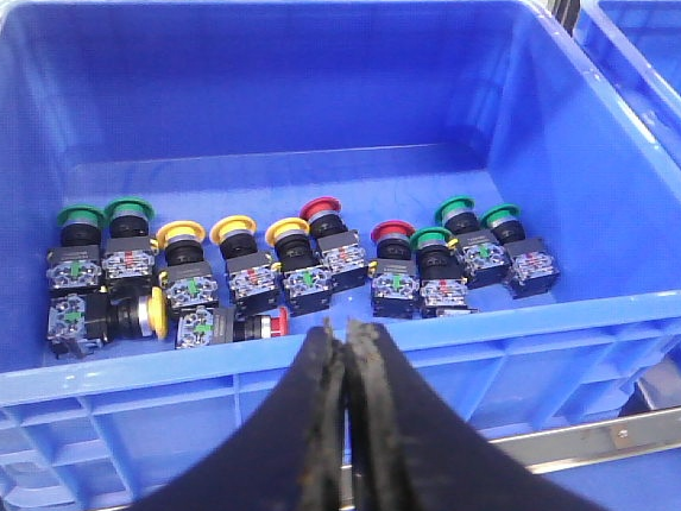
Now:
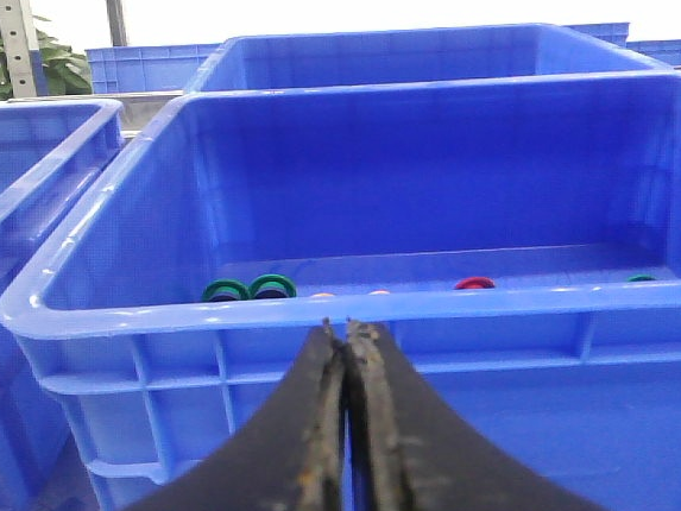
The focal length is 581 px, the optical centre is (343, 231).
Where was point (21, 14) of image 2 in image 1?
out of view
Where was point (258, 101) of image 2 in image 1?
[94, 8]
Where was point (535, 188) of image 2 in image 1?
[384, 97]
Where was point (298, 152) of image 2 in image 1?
[145, 61]
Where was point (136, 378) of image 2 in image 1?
[9, 419]
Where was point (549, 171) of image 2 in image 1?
[398, 83]
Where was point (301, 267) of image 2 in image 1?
[157, 172]
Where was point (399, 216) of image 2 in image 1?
[256, 121]
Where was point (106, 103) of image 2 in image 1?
out of view
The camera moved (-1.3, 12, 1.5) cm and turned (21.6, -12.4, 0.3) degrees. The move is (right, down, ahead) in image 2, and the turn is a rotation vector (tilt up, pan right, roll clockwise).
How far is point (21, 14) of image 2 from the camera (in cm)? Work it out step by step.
Match in image 1: out of view, so can't triangulate
Depth ≈ 125.2 cm
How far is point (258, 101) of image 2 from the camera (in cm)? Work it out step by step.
Match in image 1: (94, 8)
Lens distortion: small
With the camera's turn undone = (94, 8) rotated by (-21.6, 12.4, -0.3) degrees = (244, 245)
Disparity in y = 245 - 101 = 144 px
Pixels from centre = 245 - 231 = 14 px
Depth = (focal length · move down - pixels from centre · move ahead) / disparity = (581 · 12 - 14 · 1.5) / 144 = (6972 - 21) / 144 = 6951 / 144 = 48.3 cm
